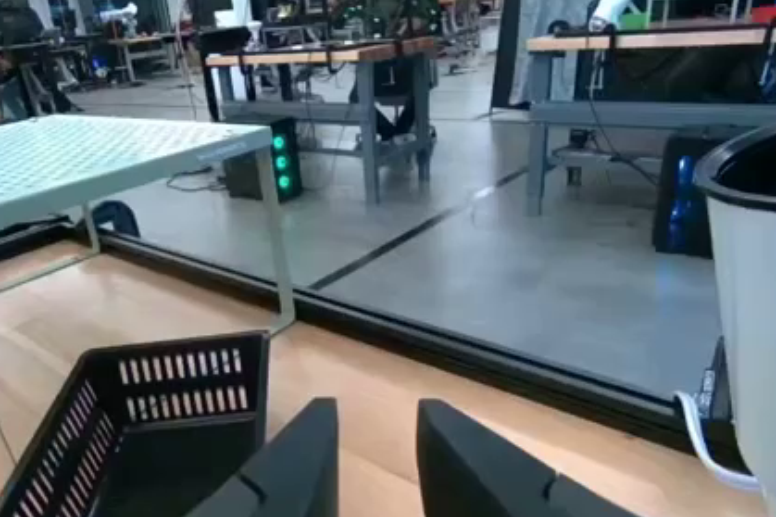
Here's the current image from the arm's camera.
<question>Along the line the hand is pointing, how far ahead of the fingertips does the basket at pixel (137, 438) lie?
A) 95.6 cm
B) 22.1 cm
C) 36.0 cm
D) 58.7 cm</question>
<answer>B) 22.1 cm</answer>
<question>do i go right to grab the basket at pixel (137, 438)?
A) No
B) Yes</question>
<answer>A) No</answer>
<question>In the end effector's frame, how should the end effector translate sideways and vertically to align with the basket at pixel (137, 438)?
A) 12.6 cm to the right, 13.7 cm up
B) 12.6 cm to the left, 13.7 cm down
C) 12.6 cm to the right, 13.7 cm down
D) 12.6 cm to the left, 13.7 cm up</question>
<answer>B) 12.6 cm to the left, 13.7 cm down</answer>
